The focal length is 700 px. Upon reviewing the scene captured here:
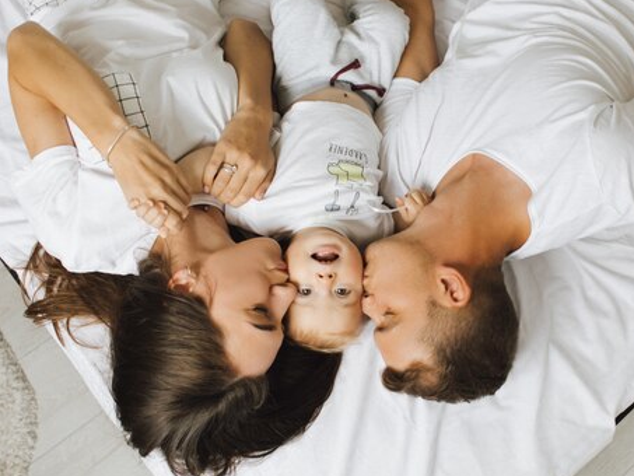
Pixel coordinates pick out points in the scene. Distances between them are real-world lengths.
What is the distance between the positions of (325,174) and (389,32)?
0.33 m

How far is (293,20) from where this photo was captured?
1.23 metres

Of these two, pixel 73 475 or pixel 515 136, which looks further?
pixel 73 475

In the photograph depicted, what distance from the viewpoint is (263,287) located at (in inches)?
39.2

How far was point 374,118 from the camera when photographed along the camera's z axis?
1272 millimetres

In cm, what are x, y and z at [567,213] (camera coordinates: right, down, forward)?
(37, -4, 103)

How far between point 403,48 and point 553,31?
0.28m

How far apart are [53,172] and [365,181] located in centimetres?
47

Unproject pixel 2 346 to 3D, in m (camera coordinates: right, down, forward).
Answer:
(-0.67, 0.23, 1.56)

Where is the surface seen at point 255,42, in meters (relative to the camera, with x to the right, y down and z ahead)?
(-0.11, -0.35, 1.25)

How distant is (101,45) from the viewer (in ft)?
3.75

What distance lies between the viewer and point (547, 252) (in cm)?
120

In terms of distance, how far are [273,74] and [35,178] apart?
17.9 inches

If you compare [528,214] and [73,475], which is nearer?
[528,214]

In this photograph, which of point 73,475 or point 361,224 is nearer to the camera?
point 361,224

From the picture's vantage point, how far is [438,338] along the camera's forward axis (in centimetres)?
98

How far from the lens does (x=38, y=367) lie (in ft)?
5.07

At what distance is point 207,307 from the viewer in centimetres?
99

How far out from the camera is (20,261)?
1267 millimetres

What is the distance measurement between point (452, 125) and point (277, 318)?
424 millimetres

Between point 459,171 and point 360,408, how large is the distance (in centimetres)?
40
